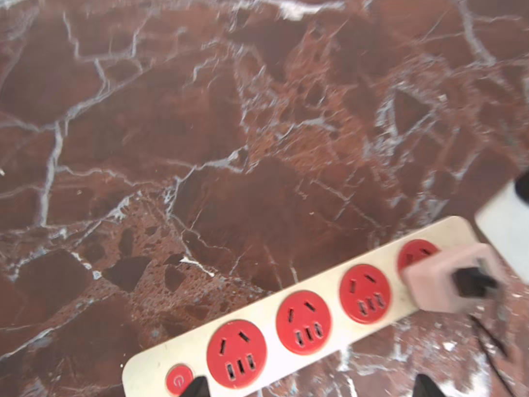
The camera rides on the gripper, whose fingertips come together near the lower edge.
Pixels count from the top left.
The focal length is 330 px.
Query: Robot, how far forward along the gripper's axis is the power strip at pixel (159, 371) from your fingertips, in millimetres? Answer in a sentence.
Result: The axial distance from the jaws to the power strip is 70 millimetres.
Query: Left or right: which way must the jaws travel to line up with the pink plug adapter? Answer in a sentence.
Result: To line up with the pink plug adapter, the gripper must shift right.
Query: Say whether the arm needs to shift left or right to align with the power strip. Answer in a sentence.
Result: The side of the gripper that the power strip is on is the left.
Query: Please estimate how far the pink plug adapter lies ahead of the gripper tips along its pointing axis. Measure in millimetres. Answer in a sentence.
Result: Counting only the direction the gripper points, the pink plug adapter is ahead of the jaw tips by 87 millimetres.
